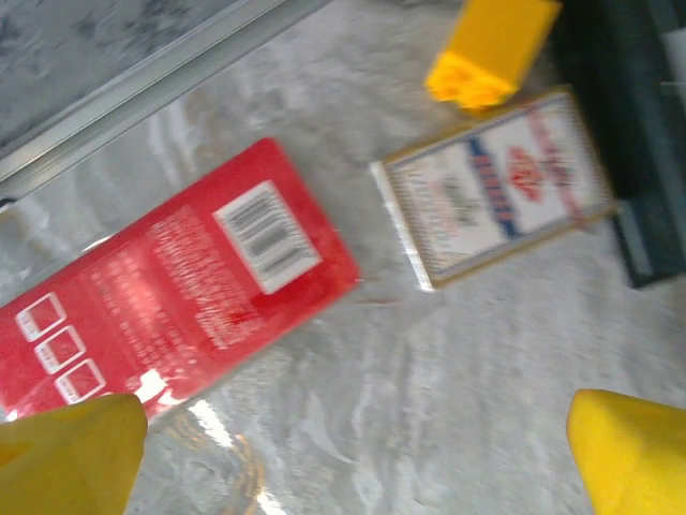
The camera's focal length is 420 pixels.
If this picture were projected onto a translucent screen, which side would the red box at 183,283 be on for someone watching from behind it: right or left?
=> right
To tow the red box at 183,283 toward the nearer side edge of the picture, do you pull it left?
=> yes
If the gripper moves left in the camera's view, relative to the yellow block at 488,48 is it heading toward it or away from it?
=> away from it
